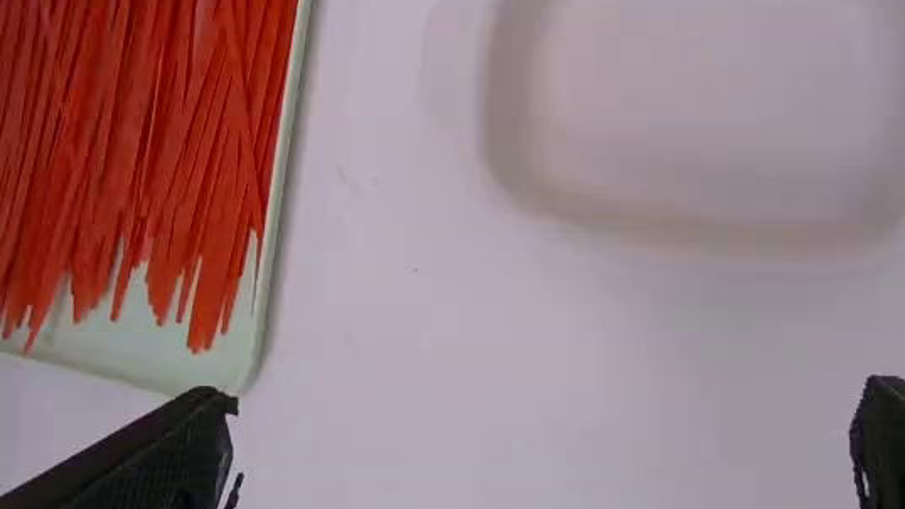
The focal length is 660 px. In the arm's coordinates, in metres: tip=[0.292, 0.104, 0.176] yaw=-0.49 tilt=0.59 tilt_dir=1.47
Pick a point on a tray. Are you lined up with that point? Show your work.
Tray: at (233, 339)
Spot straight below the gripper: (663, 295)
Offset right in the picture ≈ -0.227 m
Offset up in the picture ≈ -0.026 m
Picture right, in the arm's axes = (cos(yaw), sin(yaw)) = (cos(-0.49), sin(-0.49)) = (0.882, -0.471)
Picture up, in the arm's axes = (-sin(yaw), cos(yaw)) = (0.471, 0.882)
Move = offset right × picture right + offset up × picture up = -0.227 × (0.882, -0.471) + (-0.026) × (0.471, 0.882) = (-0.212, 0.084) m
Target = tip + move = (0.292, 0.104) + (-0.212, 0.084) = (0.080, 0.188) m
Distance to move = √((-0.212)² + 0.084²) = 0.228 m
Lined up (within 0.02 m)? 0.228 ≥ 0.02, so no
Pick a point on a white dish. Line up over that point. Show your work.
White dish: at (717, 76)
Spot straight below the gripper: (663, 295)
Offset right in the picture ≈ 0.027 m
Offset up in the picture ≈ 0.098 m
Picture right, in the arm's axes = (cos(yaw), sin(yaw)) = (cos(-0.49), sin(-0.49)) = (0.882, -0.471)
Picture up, in the arm's axes = (-sin(yaw), cos(yaw)) = (0.471, 0.882)
Move = offset right × picture right + offset up × picture up = 0.027 × (0.882, -0.471) + 0.098 × (0.471, 0.882) = (0.070, 0.074) m
Target = tip + move = (0.292, 0.104) + (0.070, 0.074) = (0.362, 0.178) m
Distance to move = √(0.070² + 0.074²) = 0.102 m
Lined up already (within 0.02 m)? 0.102 ≥ 0.02, so no
